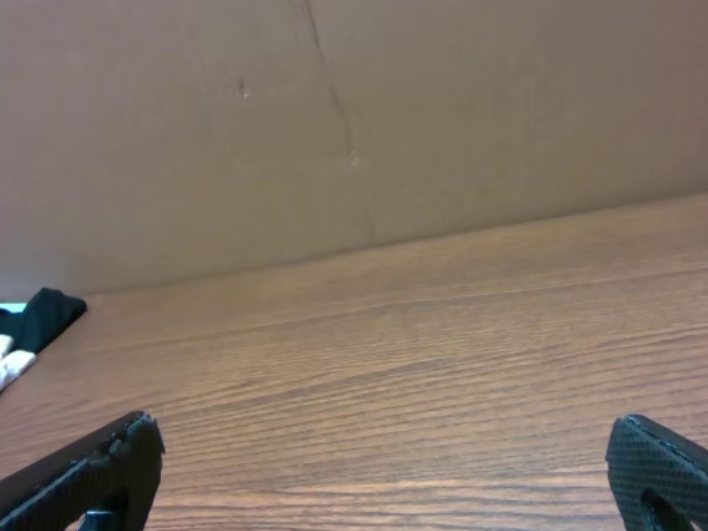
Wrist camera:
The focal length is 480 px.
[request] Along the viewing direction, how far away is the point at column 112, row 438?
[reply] about 8.2 cm
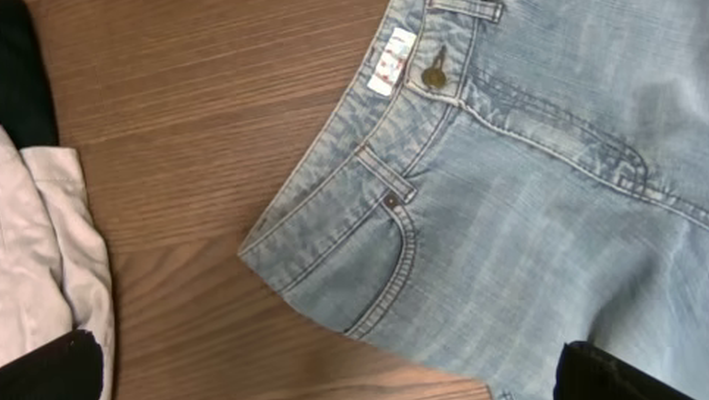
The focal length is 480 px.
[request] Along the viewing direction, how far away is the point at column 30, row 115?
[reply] about 34.0 cm
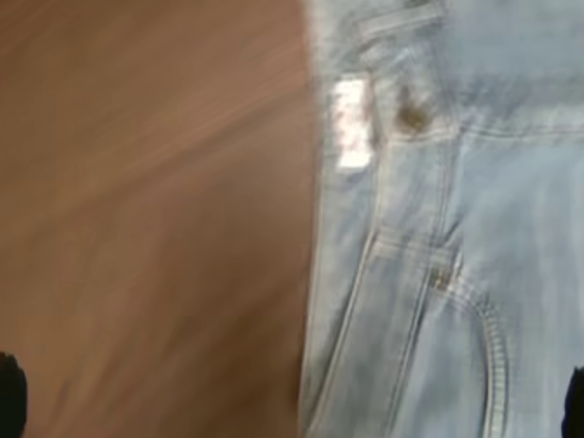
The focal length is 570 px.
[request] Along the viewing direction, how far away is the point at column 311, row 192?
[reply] about 33.6 cm
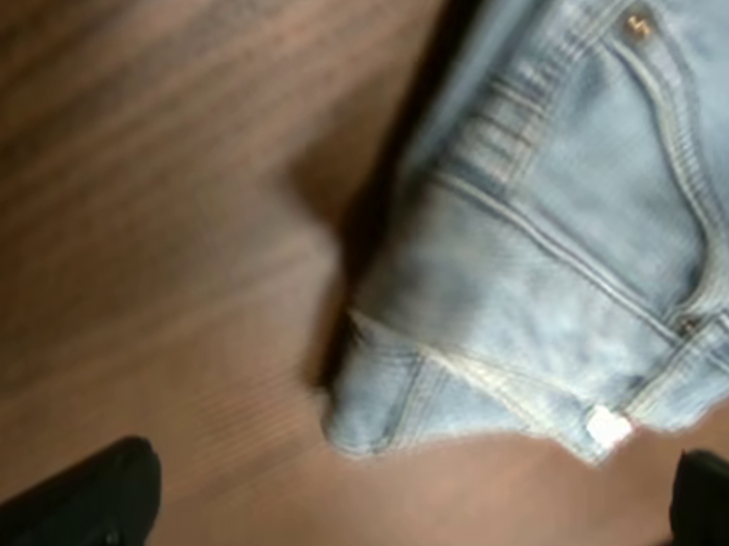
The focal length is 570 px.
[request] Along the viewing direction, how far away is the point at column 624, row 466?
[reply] about 29.6 cm
